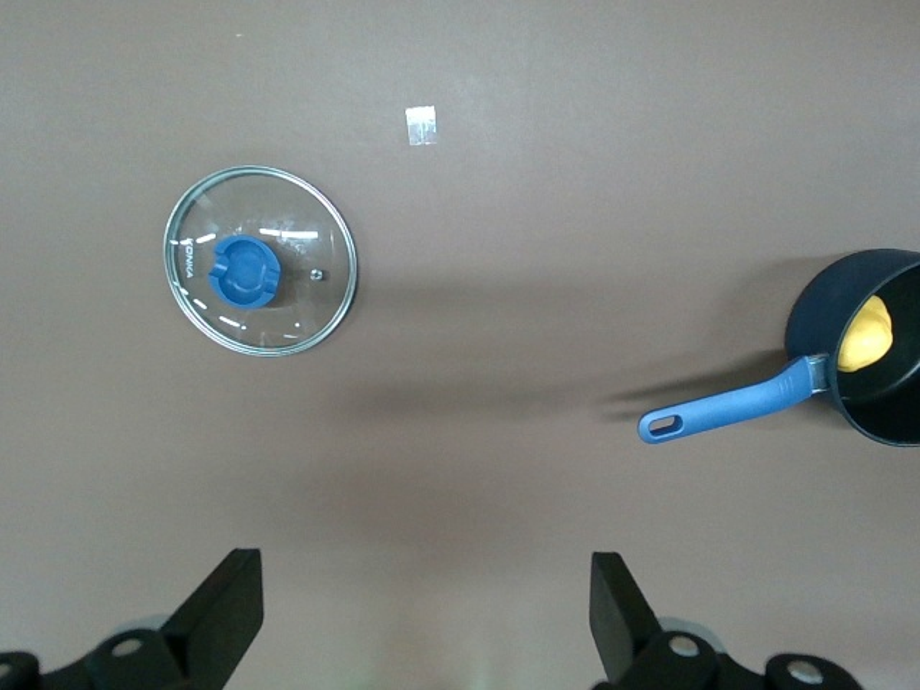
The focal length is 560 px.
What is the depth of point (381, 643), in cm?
63.4
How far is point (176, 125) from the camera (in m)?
0.47
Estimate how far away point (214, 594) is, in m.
0.12
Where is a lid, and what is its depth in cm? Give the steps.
Location: (260, 281)
Opposite edges: (189, 190), (330, 331)
Apparent span = sqrt((330 - 189)^2 + (331 - 190)^2) = 199 px
Real span: about 17.1 cm
Distance from the camera = focal length * real span / apparent span = 560 * 17.1 / 199 = 48.1 cm
